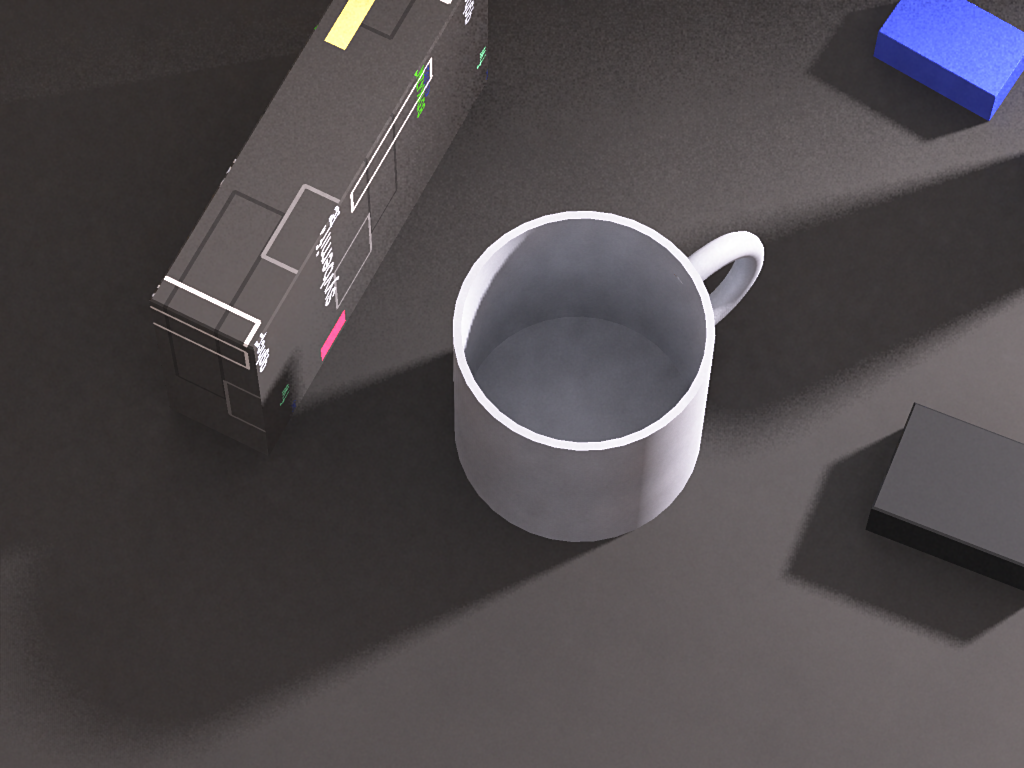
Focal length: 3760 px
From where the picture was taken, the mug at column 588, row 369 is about 1.40 m away.
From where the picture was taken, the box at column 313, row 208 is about 1.32 m away.
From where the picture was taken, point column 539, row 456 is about 1.31 m away.
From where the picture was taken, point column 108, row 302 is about 1.42 m away.
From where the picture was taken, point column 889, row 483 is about 1.37 m away.
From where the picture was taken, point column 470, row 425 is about 1.34 m away.
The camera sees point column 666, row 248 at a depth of 1.33 m.
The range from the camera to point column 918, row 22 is 1.44 m.
